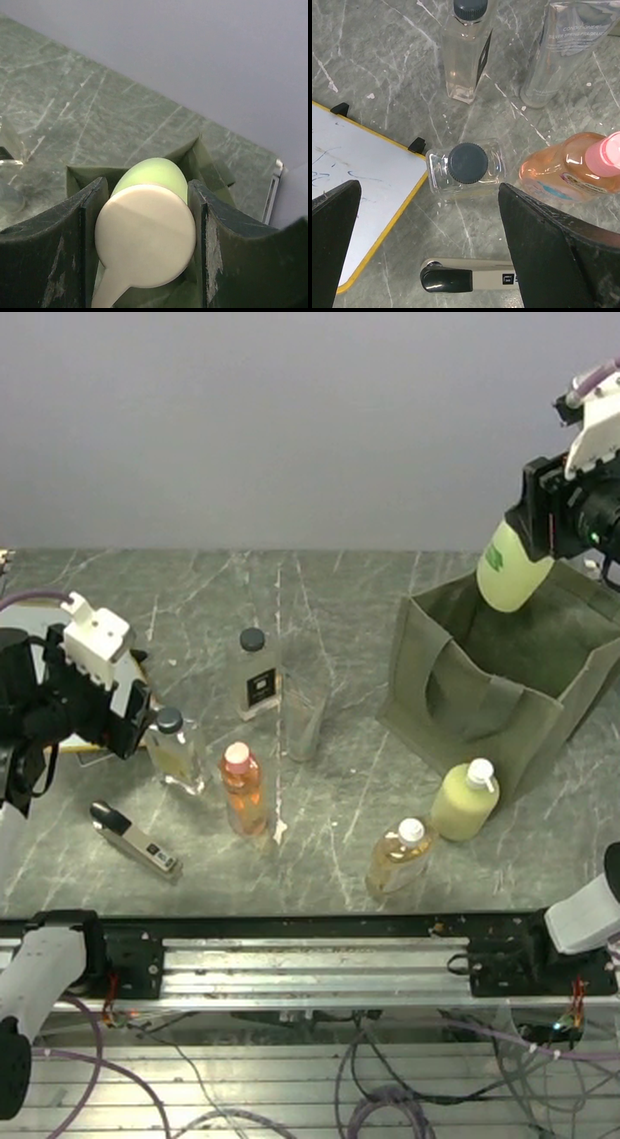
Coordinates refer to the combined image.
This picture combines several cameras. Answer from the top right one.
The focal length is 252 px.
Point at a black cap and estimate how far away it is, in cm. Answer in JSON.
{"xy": [464, 167], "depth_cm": 21.5}
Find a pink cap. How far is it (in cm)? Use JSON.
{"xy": [615, 153], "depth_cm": 18.2}
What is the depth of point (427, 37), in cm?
45.7
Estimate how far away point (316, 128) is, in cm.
38.2
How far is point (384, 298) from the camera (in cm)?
36.5
